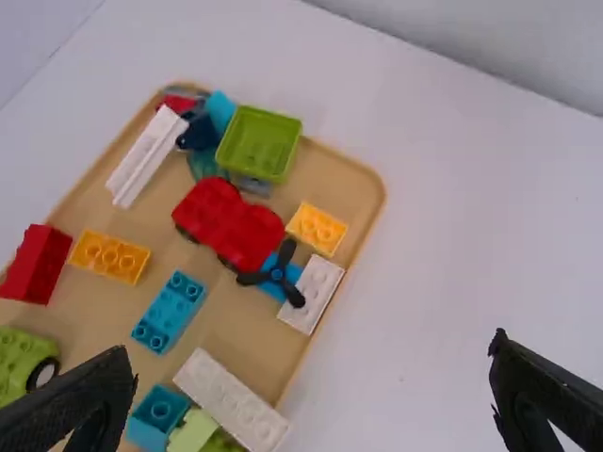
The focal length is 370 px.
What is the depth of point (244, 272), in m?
0.310
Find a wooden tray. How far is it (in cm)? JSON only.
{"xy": [353, 179], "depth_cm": 36.7}
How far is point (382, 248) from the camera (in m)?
0.347
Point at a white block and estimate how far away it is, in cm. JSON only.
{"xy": [312, 294], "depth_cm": 31.7}
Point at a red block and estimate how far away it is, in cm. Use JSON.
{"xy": [36, 265], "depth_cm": 30.2}
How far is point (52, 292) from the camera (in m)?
0.324
